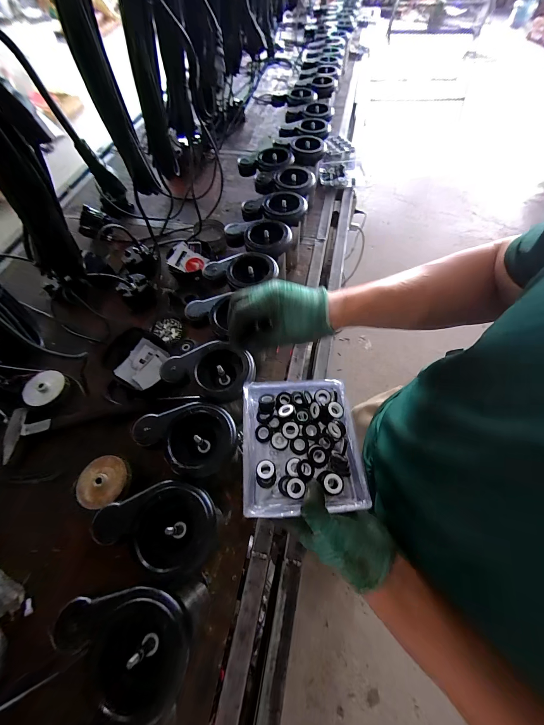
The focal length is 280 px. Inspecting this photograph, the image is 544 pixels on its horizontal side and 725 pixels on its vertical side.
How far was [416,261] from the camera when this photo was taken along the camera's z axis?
2151 mm

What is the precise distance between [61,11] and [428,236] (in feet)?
7.421

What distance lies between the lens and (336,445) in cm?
38.1

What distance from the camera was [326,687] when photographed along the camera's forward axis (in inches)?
38.69

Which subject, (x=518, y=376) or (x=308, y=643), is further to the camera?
(x=308, y=643)

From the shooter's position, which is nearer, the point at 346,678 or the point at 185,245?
the point at 185,245

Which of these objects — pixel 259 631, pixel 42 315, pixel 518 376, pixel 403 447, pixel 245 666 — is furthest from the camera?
pixel 259 631

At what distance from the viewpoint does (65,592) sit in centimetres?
52.1

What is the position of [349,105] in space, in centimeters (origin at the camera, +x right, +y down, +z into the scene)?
(36.2, -120.5, 129.5)

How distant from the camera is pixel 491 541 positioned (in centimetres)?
20.2

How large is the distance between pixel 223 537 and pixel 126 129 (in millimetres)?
755

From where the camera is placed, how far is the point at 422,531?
0.943 ft

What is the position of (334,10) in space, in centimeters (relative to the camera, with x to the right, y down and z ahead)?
(34.5, -194.5, 152.5)

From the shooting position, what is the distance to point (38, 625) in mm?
480

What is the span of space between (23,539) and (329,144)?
5.111ft

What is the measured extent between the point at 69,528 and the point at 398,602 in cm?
66.0

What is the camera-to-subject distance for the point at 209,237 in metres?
0.876

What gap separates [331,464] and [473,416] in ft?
0.576

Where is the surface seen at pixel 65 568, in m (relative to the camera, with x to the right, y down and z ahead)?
(-0.407, 0.407, 0.546)

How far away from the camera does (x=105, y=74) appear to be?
40.7 centimetres

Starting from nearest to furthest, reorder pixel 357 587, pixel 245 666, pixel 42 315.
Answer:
pixel 357 587 → pixel 245 666 → pixel 42 315

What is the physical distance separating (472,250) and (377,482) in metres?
0.335

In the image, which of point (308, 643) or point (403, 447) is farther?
point (308, 643)
